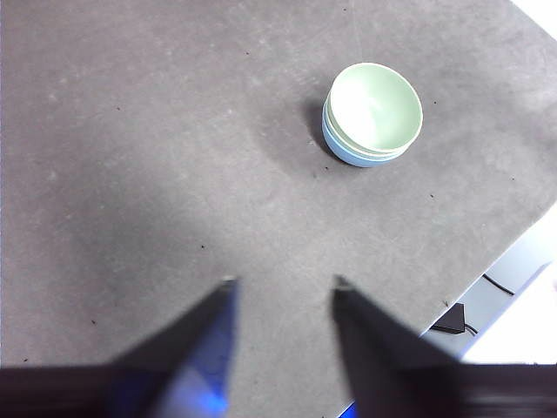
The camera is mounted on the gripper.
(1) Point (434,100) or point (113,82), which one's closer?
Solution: point (113,82)
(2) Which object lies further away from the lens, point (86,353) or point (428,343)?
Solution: point (86,353)
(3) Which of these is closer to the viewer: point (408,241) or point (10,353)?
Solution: point (10,353)
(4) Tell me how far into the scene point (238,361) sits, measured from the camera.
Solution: 453 millimeters
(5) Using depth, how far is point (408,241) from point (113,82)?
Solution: 490 millimeters
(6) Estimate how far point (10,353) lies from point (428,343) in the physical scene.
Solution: 477 millimeters
